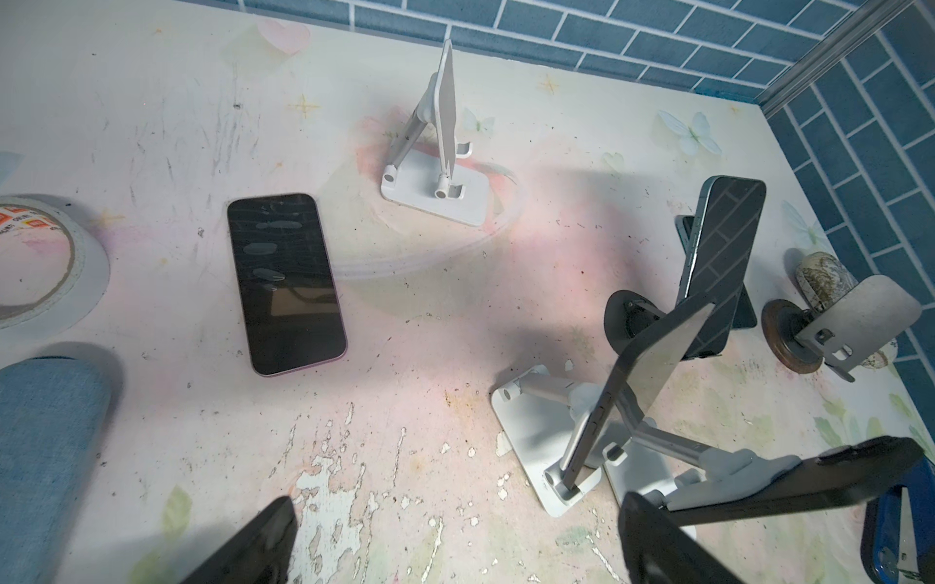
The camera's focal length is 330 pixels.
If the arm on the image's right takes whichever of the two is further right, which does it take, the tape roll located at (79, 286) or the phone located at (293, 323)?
the phone

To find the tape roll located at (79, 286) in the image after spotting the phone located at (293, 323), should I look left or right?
left

